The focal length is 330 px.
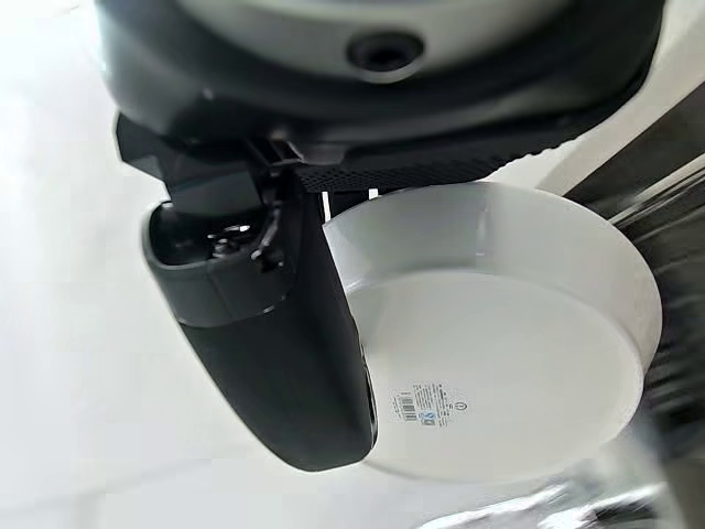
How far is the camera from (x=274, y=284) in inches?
2.42

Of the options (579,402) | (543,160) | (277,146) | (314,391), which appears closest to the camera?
(277,146)

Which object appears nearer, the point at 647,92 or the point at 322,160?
the point at 322,160

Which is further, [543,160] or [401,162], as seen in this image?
[543,160]

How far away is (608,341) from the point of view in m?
0.092

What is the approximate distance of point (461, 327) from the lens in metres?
0.096

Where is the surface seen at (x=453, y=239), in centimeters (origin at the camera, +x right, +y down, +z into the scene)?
(2.7, -0.9, 8.7)

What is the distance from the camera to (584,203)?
234 mm

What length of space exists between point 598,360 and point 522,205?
51mm

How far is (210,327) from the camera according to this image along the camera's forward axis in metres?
0.063

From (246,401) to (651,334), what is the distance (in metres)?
0.119

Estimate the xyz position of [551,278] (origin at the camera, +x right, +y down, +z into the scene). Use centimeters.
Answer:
(5.1, 0.1, 8.5)

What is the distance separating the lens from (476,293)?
0.288ft

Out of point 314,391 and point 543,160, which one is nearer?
point 314,391

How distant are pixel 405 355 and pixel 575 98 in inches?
3.08

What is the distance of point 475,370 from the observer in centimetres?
10.5

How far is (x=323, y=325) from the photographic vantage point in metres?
0.072

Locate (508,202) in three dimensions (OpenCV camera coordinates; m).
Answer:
(0.042, -0.020, 0.089)

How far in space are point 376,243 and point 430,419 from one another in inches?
2.81

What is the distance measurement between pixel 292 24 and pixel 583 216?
0.303 feet

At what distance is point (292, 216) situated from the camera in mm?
63

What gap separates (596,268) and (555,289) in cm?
1.7

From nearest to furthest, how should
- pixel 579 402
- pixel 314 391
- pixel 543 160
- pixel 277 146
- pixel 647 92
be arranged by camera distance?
pixel 277 146 → pixel 314 391 → pixel 579 402 → pixel 647 92 → pixel 543 160
